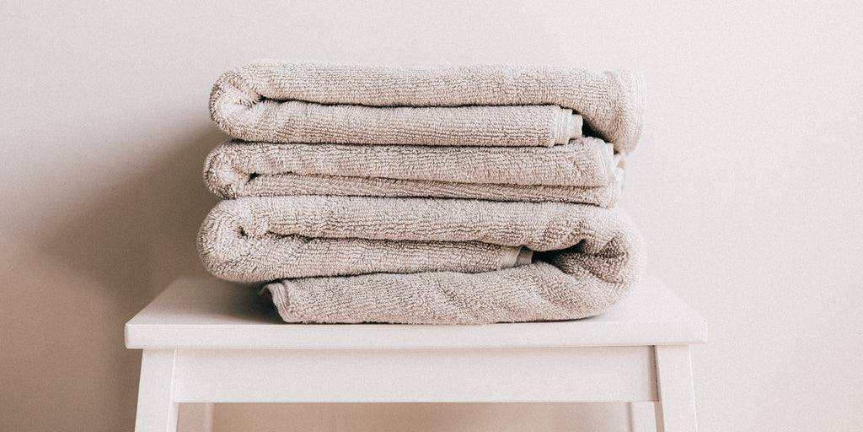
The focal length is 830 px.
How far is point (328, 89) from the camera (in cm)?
58.8
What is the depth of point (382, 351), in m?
0.59
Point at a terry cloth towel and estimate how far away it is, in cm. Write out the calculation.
Location: (423, 258)
Edges: (199, 245), (640, 265)
Span in pixels = √((640 - 199)² + (265 - 245)²) = 441 px
Actual span ≈ 31.0 cm
Distance = focal length × actual span / span in pixels = 830 × 31.0 / 441 = 58.3 cm
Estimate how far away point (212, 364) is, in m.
0.59
